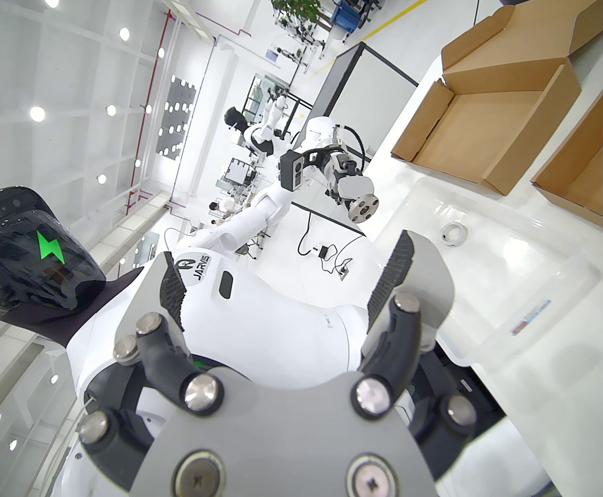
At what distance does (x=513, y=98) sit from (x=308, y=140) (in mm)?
432

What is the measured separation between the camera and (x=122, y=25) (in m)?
3.911

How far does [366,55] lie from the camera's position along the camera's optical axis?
857mm

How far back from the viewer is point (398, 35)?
2475 mm

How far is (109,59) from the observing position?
13.201 feet

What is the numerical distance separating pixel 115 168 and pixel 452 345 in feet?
22.919

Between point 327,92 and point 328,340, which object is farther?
point 327,92

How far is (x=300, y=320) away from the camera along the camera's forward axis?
1.478 ft

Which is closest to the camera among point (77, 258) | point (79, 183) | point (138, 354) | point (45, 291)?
point (138, 354)

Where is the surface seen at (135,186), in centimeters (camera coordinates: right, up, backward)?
(-403.3, 149.8, -598.0)

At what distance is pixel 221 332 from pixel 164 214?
6.853 metres

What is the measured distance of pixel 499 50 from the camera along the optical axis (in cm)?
42.4

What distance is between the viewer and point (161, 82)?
5.281m

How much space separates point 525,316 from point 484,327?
0.085m

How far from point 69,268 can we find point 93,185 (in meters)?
6.245

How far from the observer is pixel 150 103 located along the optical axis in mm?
5438

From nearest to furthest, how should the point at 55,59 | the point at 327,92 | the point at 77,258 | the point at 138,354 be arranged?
the point at 138,354 < the point at 77,258 < the point at 327,92 < the point at 55,59

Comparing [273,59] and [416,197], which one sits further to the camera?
[273,59]

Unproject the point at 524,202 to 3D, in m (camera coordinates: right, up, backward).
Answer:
(0.394, 0.067, -0.341)

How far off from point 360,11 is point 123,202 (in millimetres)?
6636

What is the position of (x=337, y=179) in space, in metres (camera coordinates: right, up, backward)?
(0.088, 0.114, -0.404)

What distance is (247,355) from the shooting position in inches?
13.47

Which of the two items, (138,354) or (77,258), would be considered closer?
(138,354)
